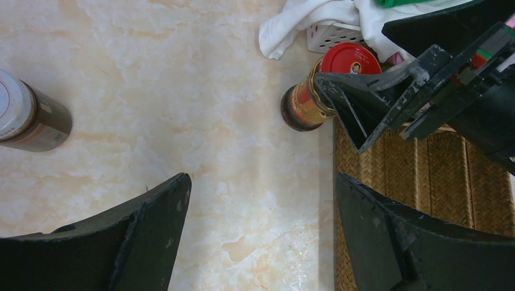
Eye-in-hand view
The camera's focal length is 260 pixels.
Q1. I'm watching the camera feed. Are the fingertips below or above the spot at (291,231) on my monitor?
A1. In the image, the fingertips are above the spot at (291,231).

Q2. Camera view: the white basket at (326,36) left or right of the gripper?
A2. It's right for the white basket at (326,36).

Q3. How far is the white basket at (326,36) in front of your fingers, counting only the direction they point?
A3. That'd be 256 mm.

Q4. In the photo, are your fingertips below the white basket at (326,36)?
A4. Yes.

